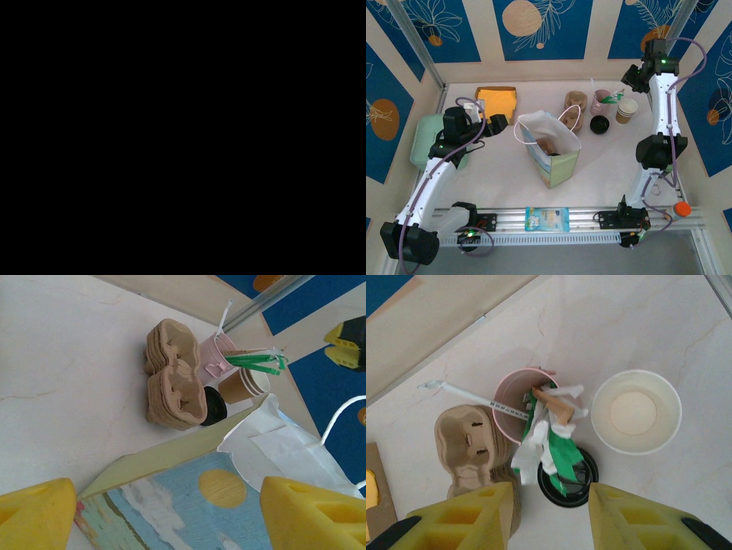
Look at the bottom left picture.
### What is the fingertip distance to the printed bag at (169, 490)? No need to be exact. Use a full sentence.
Distance from the claw tips to the printed bag at (169, 490) is estimated at 9 cm.

